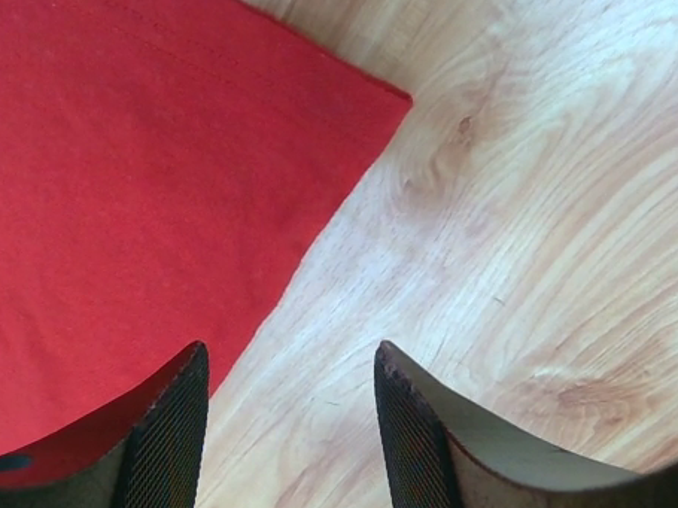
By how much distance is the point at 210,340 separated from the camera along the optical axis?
207 millimetres

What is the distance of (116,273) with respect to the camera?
19.7cm

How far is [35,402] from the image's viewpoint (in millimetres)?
240

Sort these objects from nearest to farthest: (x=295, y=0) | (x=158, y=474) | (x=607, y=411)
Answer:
(x=158, y=474) → (x=295, y=0) → (x=607, y=411)

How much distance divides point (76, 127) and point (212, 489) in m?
0.172

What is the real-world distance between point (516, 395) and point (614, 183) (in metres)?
0.082

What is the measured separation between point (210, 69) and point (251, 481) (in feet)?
0.585

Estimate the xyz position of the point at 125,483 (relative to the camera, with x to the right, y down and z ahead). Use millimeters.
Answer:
(-29, 31, 75)

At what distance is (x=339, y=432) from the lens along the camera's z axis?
0.226 metres

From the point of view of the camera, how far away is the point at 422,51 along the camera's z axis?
14.9cm

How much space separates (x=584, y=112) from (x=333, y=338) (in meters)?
0.104

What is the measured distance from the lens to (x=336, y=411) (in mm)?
220

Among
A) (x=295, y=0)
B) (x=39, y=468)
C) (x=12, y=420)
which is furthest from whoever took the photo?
(x=12, y=420)

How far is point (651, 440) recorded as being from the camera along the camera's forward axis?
0.207 meters

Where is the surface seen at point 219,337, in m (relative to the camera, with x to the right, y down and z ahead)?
(-0.043, 0.030, 0.206)

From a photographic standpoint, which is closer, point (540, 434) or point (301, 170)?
point (301, 170)

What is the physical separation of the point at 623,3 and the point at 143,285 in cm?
16.1

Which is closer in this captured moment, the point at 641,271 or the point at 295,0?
the point at 295,0

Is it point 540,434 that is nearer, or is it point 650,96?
point 650,96

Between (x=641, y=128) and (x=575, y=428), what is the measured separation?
10.9 cm

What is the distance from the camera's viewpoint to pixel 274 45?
0.152 meters

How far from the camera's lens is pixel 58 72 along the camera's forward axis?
161mm

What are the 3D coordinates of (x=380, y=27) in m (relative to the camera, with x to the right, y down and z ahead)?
(0.010, -0.056, 0.147)
